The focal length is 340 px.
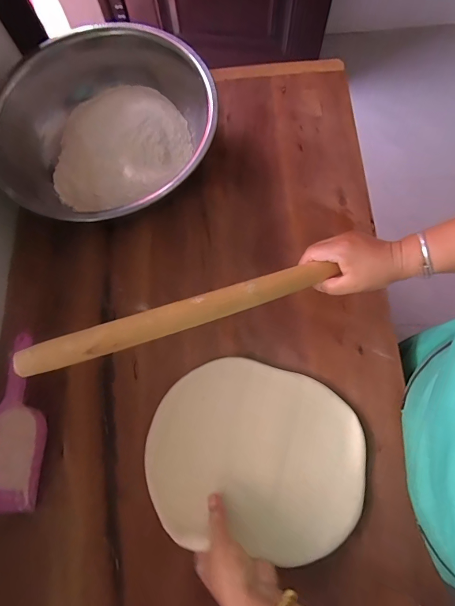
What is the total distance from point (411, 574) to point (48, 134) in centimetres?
80.7

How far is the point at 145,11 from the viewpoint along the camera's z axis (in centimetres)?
136.9

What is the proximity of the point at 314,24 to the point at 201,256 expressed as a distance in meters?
1.386

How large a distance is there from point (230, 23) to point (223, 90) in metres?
0.891

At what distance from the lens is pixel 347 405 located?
474 millimetres

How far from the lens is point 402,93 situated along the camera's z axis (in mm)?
1592

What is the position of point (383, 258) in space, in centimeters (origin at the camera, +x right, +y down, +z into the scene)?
(18.5, -5.3, 40.6)

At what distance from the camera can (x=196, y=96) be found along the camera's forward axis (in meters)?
0.575

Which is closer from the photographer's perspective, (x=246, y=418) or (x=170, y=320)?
(x=170, y=320)

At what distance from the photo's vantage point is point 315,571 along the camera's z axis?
1.351ft

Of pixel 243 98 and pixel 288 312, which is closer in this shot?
pixel 288 312

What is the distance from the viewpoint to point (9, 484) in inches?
18.22

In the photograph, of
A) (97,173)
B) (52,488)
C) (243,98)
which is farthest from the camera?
(243,98)

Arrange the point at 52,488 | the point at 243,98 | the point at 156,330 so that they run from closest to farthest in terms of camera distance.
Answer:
1. the point at 156,330
2. the point at 52,488
3. the point at 243,98

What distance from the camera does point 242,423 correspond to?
468 mm

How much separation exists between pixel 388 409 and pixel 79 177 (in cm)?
60.8

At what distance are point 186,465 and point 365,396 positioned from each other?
0.263 m

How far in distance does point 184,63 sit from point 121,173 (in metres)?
0.210

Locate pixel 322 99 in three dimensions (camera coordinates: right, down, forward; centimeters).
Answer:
(17.7, -38.0, 63.0)

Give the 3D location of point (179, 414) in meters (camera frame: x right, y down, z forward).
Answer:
(-0.066, 0.153, 0.470)

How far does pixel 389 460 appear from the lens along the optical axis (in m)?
0.466

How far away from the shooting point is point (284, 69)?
2.085 feet

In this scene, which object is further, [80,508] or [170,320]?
[80,508]
